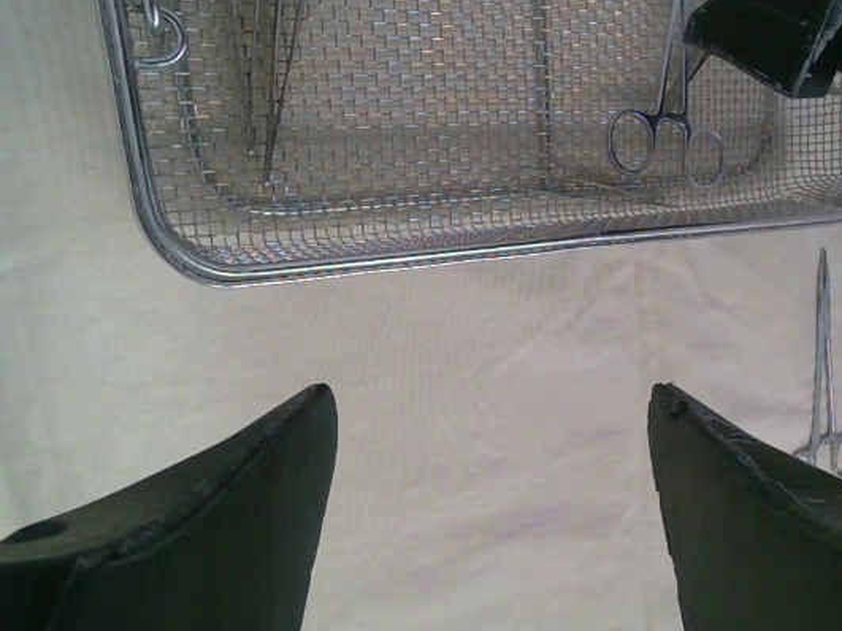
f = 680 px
<question>How far must I translate sideways so my jaws align with the beige cloth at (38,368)?</question>
<answer>The horizontal offset in the image from the tool tip to the beige cloth is 16.2cm left.</answer>
<question>How far must I translate sideways so my jaws align with the scissors at (823,436)?</question>
<answer>The horizontal offset in the image from the tool tip to the scissors at (823,436) is 22.0cm right.</answer>
<question>If we only count the gripper's forward direction, how far is the beige cloth from the fingertips?</question>
<answer>Depth-wise, along the approach, the beige cloth lies in front of the fingers by 5.8cm.</answer>
